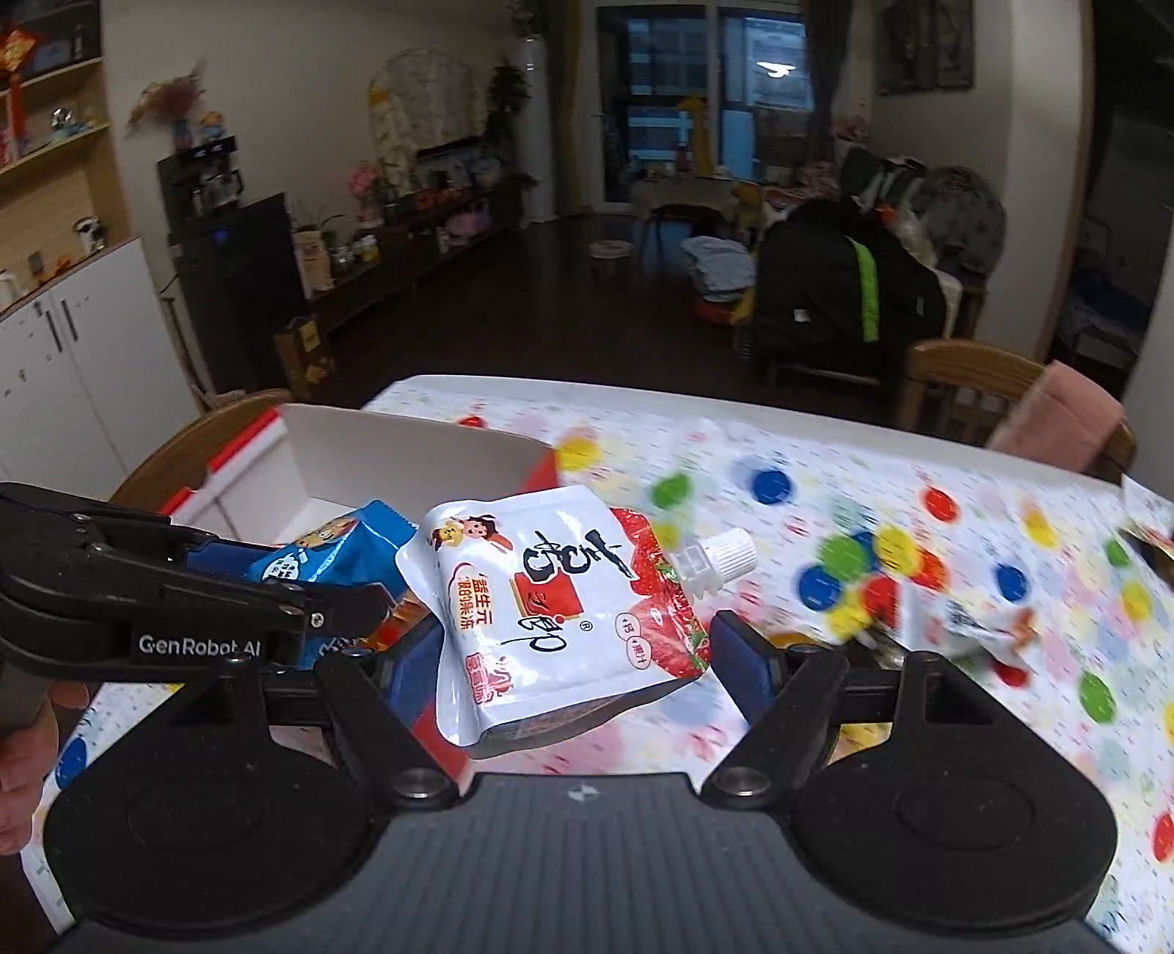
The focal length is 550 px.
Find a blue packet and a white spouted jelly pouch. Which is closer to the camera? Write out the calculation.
Blue packet: at (348, 551), depth ≈ 18.5 cm
White spouted jelly pouch: at (556, 594), depth ≈ 13.4 cm
Depths: 13.4 < 18.5
Closer: white spouted jelly pouch
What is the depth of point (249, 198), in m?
1.958
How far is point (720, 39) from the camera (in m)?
3.265
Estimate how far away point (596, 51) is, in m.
3.605
